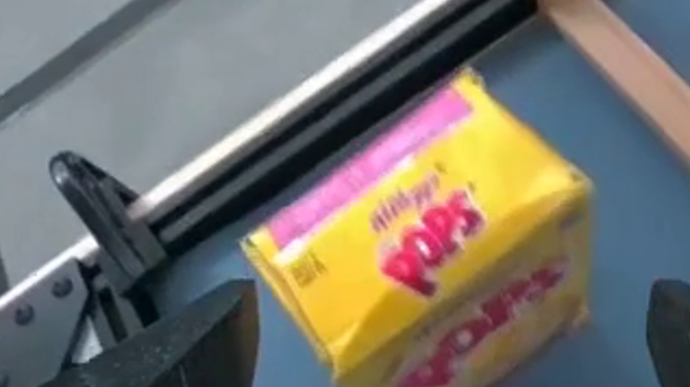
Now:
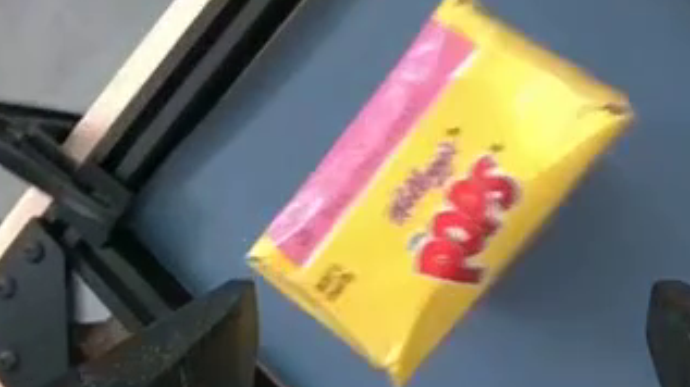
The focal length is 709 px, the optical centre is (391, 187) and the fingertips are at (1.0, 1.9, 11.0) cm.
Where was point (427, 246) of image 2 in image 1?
[394, 253]
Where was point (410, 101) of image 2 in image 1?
[411, 142]
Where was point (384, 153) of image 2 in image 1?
[379, 174]
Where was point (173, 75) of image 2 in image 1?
[237, 165]
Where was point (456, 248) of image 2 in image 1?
[418, 260]
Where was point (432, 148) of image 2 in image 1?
[419, 177]
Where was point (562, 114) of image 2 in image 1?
[532, 171]
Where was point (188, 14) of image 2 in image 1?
[266, 122]
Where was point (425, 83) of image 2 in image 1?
[426, 131]
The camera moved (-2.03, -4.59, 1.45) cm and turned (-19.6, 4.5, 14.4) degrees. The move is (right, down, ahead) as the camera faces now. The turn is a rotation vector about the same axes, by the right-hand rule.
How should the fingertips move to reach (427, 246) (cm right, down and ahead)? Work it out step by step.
Same point in image 1: (394, 253)
Lens distortion: small
Corrected for the turn = (394, 253) rotated by (19.6, -4.5, -14.4) degrees = (323, 13)
Parallax in y = 13 - 246 = -233 px
Pixels from centre = 13 - 187 = -174 px
Depth = (focal length * move down - pixels from centre * move ahead) / parallax = (709 * (-4.59) - (-174) * 1.45) / (-233) = (-3254.31 - (-252.3)) / (-233) = -3002.01 / (-233) = 12.9 cm
Right of the camera = (x - centre x) * depth / focal length = (427 - 391) * 12.9 / 709 = 0.7 cm
Down from the camera = (y - centre y) * depth / focal length = (246 - 187) * 12.9 / 709 = 1.1 cm
From the fingertips = (right, down, depth) - fingertips = (0.7, 1.1, 12.9) - (1.0, 1.9, 11.0) = (-0.3, -0.8, 1.9) cm
Is that point where the fingertips would close? no
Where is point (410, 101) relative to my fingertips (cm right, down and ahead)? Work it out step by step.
Same point in image 1: (411, 142)
Lens distortion: small
Corrected for the turn = (411, 142) rotated by (19.6, -4.5, -14.4) degrees = (309, -112)
Parallax in y = -112 - 101 = -213 px
Pixels from centre = -112 - 187 = -299 px
Depth = (focal length * move down - pixels from centre * move ahead) / parallax = (709 * (-4.59) - (-299) * 1.45) / (-213) = (-3254.31 - (-433.55)) / (-213) = -2820.76 / (-213) = 13.2 cm
Right of the camera = (x - centre x) * depth / focal length = (410 - 391) * 13.2 / 709 = 0.4 cm
Down from the camera = (y - centre y) * depth / focal length = (101 - 187) * 13.2 / 709 = -1.6 cm
From the fingertips = (right, down, depth) - fingertips = (0.4, -1.6, 13.2) - (1.0, 1.9, 11.0) = (-0.6, -3.5, 2.2) cm
Is that point where the fingertips would close? no
